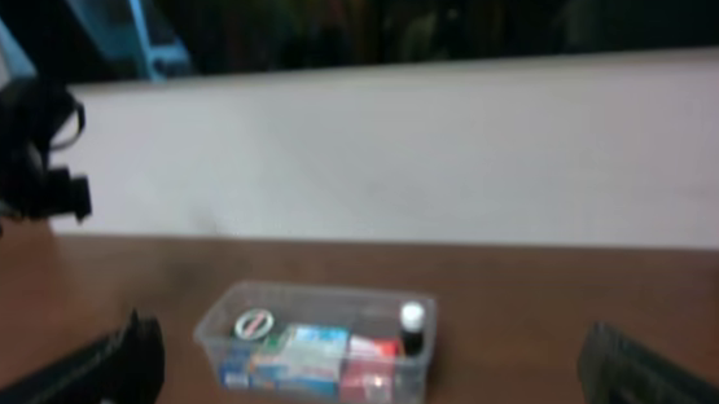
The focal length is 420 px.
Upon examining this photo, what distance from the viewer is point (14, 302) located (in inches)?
34.78

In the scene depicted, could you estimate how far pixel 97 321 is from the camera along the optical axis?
2.598 ft

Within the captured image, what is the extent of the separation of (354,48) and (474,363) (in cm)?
62.3

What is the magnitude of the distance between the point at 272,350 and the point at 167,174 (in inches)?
24.43

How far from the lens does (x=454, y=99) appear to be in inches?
31.35

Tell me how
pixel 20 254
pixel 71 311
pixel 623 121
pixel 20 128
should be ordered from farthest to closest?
pixel 20 254 → pixel 71 311 → pixel 623 121 → pixel 20 128

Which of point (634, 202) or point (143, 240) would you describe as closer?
point (634, 202)

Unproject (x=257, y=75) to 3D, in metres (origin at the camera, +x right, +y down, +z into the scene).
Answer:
(-0.219, -0.272, 0.907)

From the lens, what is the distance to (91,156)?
3.412ft

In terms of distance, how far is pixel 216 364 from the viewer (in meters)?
0.590

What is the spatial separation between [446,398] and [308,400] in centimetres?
18.6

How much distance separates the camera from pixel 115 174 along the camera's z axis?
104.4cm

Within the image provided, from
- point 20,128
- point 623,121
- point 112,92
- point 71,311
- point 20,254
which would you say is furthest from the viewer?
point 20,254

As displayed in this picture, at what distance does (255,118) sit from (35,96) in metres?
0.437

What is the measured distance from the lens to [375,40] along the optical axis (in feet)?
2.733

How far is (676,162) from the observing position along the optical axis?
0.756 meters

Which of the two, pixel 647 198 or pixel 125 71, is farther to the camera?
pixel 125 71

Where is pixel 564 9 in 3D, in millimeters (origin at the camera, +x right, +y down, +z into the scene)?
(362, -340, 725)

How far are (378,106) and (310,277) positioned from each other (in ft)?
1.213

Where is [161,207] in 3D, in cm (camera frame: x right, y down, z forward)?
(-49.2, 1.4, 105.4)

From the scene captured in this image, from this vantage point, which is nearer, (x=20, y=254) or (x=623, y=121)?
(x=623, y=121)

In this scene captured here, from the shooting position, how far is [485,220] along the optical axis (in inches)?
34.73

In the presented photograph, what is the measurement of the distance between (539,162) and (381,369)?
52.0 centimetres
